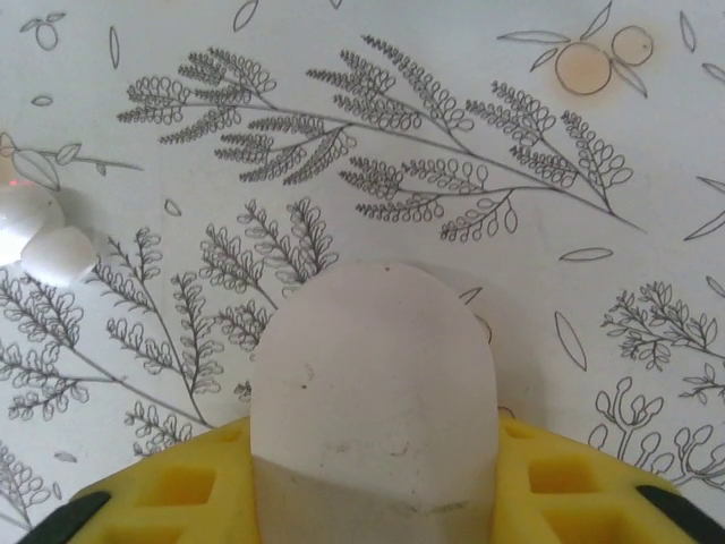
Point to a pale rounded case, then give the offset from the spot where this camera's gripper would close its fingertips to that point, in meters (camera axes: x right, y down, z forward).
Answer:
(374, 387), offset (0.000, -0.017, -0.020)

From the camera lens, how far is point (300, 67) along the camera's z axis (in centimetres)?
9.2

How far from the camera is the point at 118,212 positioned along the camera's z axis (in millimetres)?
95

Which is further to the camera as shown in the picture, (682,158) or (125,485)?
(682,158)

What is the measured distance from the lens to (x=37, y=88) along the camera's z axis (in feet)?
0.307

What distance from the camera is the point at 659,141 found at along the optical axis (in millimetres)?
92

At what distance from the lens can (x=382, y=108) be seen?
9.3 cm

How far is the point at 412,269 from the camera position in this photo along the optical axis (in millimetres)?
77

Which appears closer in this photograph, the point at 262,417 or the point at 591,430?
the point at 262,417

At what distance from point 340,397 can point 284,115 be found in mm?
59

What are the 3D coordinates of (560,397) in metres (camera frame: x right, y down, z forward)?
(0.042, 0.027, 0.095)

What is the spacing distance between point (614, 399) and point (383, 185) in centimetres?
6.8

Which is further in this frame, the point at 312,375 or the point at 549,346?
the point at 549,346

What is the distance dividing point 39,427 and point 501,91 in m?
0.124

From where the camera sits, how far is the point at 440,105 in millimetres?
92

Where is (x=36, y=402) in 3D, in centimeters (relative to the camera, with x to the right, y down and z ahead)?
(-7.3, 2.9, 9.7)

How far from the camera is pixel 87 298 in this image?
96 millimetres

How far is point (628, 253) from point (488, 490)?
6.0 cm
